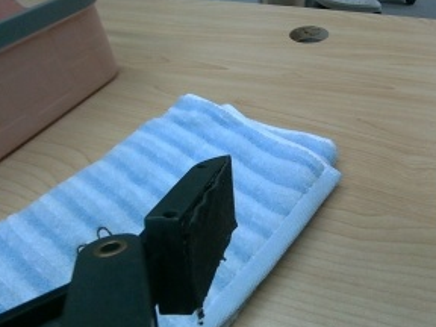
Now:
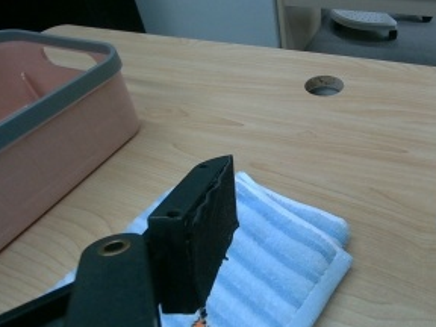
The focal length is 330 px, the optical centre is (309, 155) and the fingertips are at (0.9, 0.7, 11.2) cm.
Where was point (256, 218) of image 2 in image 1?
[242, 142]
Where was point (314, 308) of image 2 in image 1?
[302, 215]
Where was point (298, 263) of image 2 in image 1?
[285, 177]
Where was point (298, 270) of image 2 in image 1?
[286, 183]
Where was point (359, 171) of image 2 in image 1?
[346, 105]
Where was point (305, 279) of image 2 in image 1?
[292, 190]
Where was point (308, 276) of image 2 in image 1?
[295, 187]
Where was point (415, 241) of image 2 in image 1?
[403, 162]
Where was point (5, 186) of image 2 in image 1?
out of view
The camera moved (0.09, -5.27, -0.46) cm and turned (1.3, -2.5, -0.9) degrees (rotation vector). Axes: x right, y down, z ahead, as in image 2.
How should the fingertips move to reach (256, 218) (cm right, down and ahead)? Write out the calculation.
In image 1: (242, 142)
Lens distortion: small
Without the rotation = (242, 142) rotated by (-1.3, 2.5, 0.9) degrees = (257, 149)
Parallax in y = 149 - 218 = -69 px
Pixels from centre = 149 - 155 = -6 px
Depth = (focal length × move down - pixels from centre × move ahead) / parallax = (330 × (-5.27) - (-6) × (-0.46)) / (-69) = (-1739.1 - 2.76) / (-69) = -1741.86 / (-69) = 25.2 cm
Right of the camera = (x - centre x) × depth / focal length = (256 - 309) × 25.2 / 330 = -4.0 cm
Down from the camera = (y - centre y) × depth / focal length = (218 - 155) × 25.2 / 330 = 4.8 cm
From the fingertips = (right, down, depth) - fingertips = (-4.0, 4.8, 25.2) - (0.9, 0.7, 11.2) = (-4.9, 4.1, 14.0) cm
If I closed now, would that point be between the fingertips? no
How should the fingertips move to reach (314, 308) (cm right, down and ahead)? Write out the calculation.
In image 1: (302, 215)
Lens distortion: small
Without the rotation = (302, 215) rotated by (-1.3, 2.5, 0.9) degrees = (315, 223)
Parallax in y = 223 - 308 = -85 px
Pixels from centre = 223 - 155 = 68 px
Depth = (focal length × move down - pixels from centre × move ahead) / parallax = (330 × (-5.27) - 68 × (-0.46)) / (-85) = (-1739.1 - (-31.28)) / (-85) = -1707.82 / (-85) = 20.1 cm
Right of the camera = (x - centre x) × depth / focal length = (314 - 309) × 20.1 / 330 = 0.3 cm
Down from the camera = (y - centre y) × depth / focal length = (308 - 155) × 20.1 / 330 = 9.3 cm
From the fingertips = (right, down, depth) - fingertips = (0.3, 9.3, 20.1) - (0.9, 0.7, 11.2) = (-0.6, 8.6, 8.9) cm
If I closed now, would that point be between the fingertips? no
